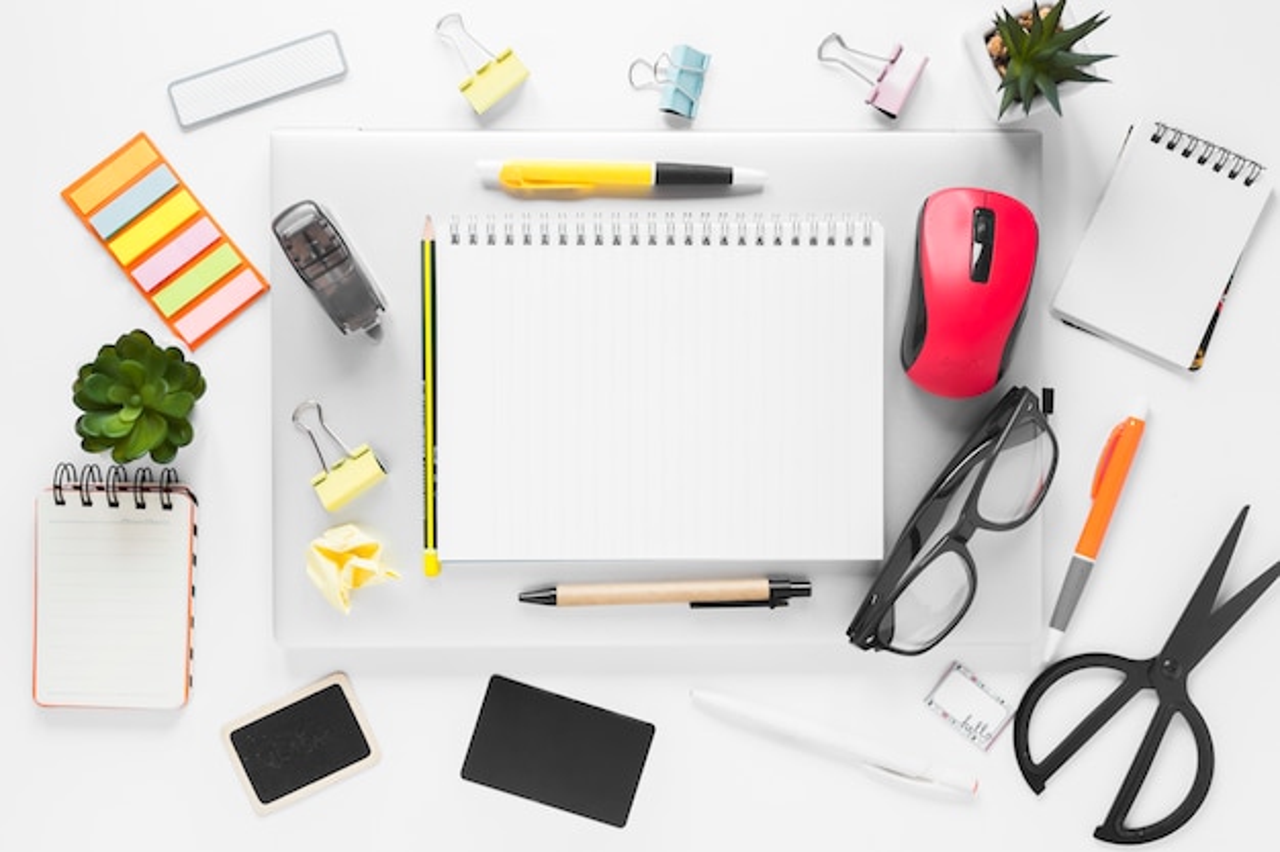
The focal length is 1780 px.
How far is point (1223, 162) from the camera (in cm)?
86.9
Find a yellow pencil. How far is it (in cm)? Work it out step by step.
Location: (430, 393)
Edges: (430, 217), (430, 573)
Apparent span = 573 - 217 = 356 px
Actual span ~ 16.9 cm
Distance from the camera = focal length * actual span / apparent span = 1780 * 16.9 / 356 = 84.5 cm
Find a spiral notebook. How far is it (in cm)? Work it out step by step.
Location: (657, 385)
Edges: (432, 385), (882, 389)
Apparent span = sqrt((882 - 432)**2 + (389 - 385)**2) = 450 px
Actual span ~ 21.3 cm
Distance from the camera = focal length * actual span / apparent span = 1780 * 21.3 / 450 = 84.3 cm
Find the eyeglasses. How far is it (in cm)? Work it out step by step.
Location: (945, 554)
Edges: (878, 648), (1039, 401)
Apparent span = sqrt((1039 - 878)**2 + (648 - 401)**2) = 295 px
Actual span ~ 14.1 cm
Distance from the camera = focal length * actual span / apparent span = 1780 * 14.1 / 295 = 85.1 cm
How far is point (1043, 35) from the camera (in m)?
0.812
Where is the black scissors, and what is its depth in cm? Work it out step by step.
Location: (1166, 691)
Edges: (1096, 834), (1248, 507)
Apparent span = sqrt((1248 - 1096)**2 + (834 - 507)**2) = 361 px
Actual span ~ 17.8 cm
Distance from the camera = focal length * actual span / apparent span = 1780 * 17.8 / 361 = 87.8 cm
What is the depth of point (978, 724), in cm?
88.8
